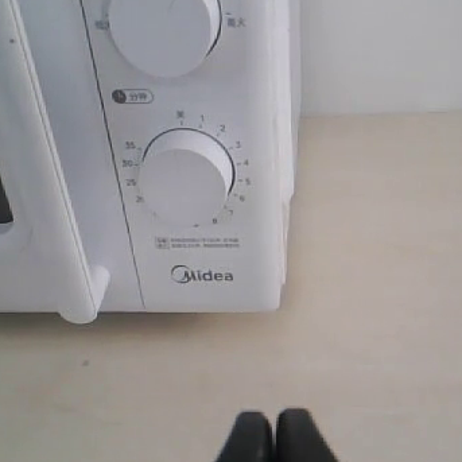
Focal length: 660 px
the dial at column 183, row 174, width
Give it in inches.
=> I'd put it at 1.7 in.
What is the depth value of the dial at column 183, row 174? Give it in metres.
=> 0.318 m from the camera.
